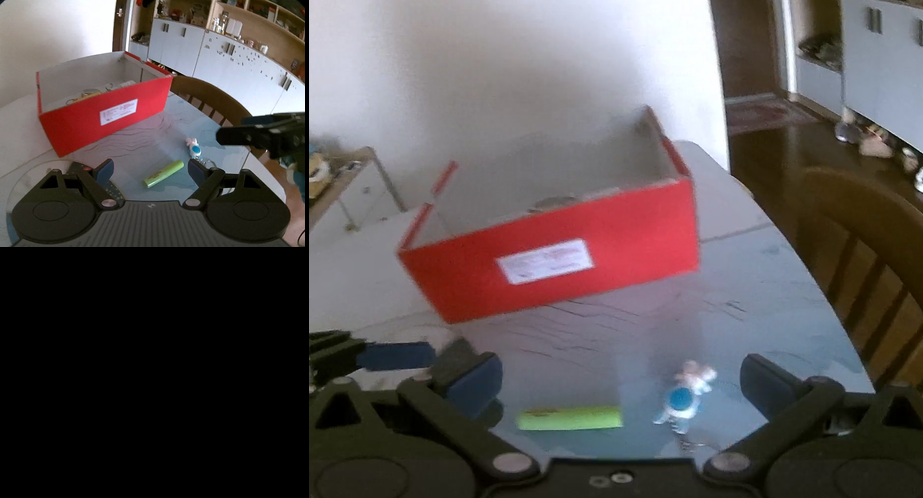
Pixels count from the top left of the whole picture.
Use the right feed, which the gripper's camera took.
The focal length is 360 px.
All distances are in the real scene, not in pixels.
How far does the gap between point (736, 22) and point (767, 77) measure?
549mm

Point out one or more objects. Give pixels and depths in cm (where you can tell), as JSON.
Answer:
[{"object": "battery", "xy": [572, 418], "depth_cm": 24.6}, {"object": "low sideboard", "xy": [334, 191], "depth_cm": 93.2}, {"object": "wooden chair", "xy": [918, 309]}, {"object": "box", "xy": [552, 260], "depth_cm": 32.6}]

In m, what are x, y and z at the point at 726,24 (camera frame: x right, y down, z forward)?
(0.835, -1.736, 2.354)

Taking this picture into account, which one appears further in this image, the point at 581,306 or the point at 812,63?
the point at 812,63

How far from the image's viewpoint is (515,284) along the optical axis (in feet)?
1.123

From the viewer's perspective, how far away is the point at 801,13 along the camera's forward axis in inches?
84.56

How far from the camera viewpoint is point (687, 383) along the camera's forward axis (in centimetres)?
24.9

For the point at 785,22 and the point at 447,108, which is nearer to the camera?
the point at 447,108

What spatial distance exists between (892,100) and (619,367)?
7.217ft

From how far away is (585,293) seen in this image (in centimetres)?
35.9

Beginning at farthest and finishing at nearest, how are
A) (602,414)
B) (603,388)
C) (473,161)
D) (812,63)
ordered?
(812,63) > (473,161) > (603,388) > (602,414)

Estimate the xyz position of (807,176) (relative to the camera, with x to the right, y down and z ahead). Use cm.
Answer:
(25.5, -10.0, 43.9)

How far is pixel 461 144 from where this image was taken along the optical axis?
47.17 inches

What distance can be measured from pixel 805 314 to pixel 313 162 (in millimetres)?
1370

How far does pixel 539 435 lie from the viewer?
0.256m

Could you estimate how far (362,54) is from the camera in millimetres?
913

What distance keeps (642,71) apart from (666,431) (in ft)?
3.803

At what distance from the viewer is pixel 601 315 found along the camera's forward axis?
34.0cm
